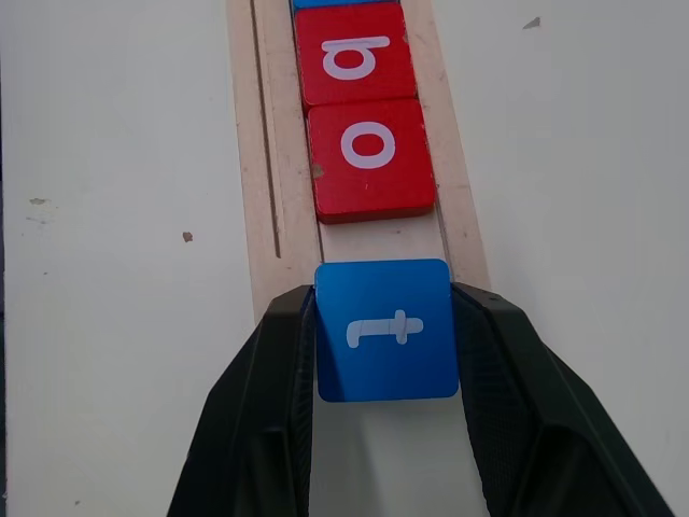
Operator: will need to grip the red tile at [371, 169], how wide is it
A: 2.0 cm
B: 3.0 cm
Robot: B
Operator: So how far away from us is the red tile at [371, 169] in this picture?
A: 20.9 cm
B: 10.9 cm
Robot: B
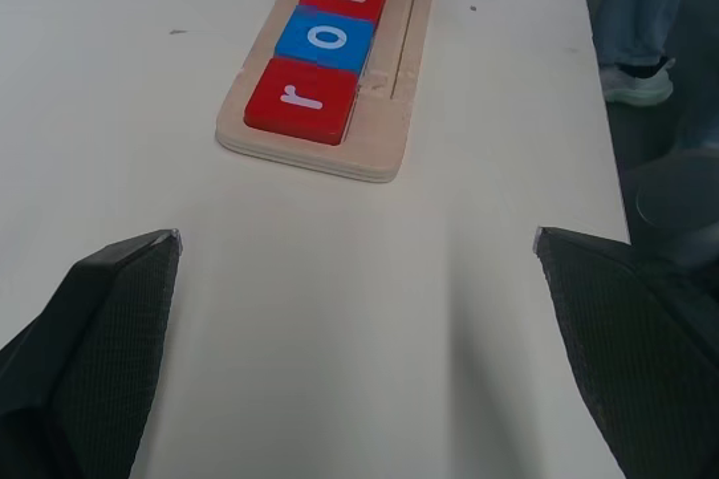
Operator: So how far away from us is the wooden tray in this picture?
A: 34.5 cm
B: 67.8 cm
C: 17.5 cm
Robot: C
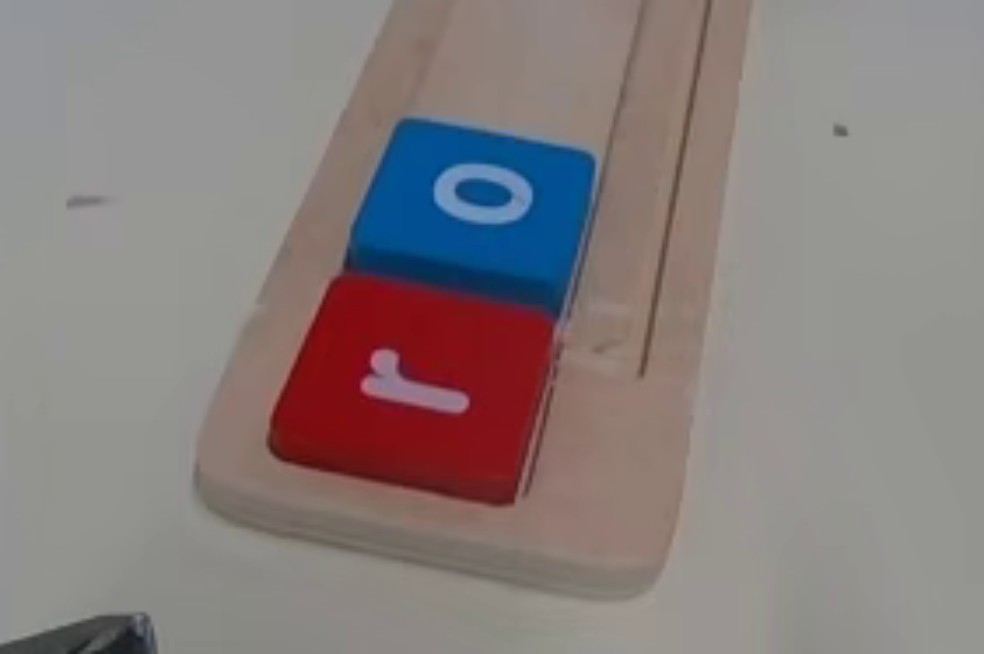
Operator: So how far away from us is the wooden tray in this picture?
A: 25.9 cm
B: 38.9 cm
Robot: A
